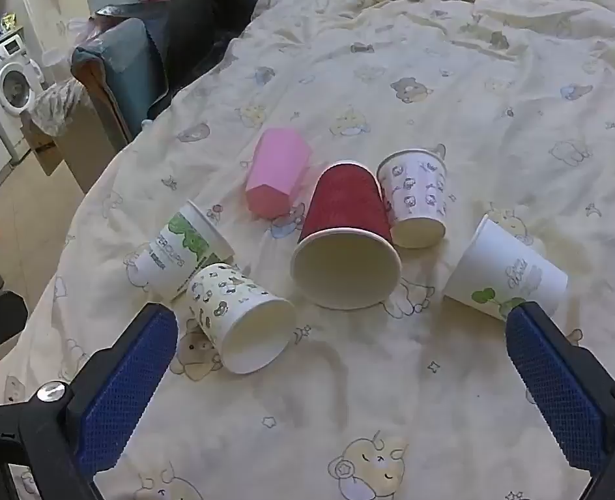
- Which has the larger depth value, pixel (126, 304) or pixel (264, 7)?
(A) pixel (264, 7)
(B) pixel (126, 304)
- A
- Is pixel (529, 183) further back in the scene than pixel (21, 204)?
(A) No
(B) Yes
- A
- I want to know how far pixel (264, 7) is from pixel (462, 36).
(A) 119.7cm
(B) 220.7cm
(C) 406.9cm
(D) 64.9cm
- D
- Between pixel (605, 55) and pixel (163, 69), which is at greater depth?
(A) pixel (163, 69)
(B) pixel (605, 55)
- A
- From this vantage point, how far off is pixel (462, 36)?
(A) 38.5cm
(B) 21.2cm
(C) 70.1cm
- C
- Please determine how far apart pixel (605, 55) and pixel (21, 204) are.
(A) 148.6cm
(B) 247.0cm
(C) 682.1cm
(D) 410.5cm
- B
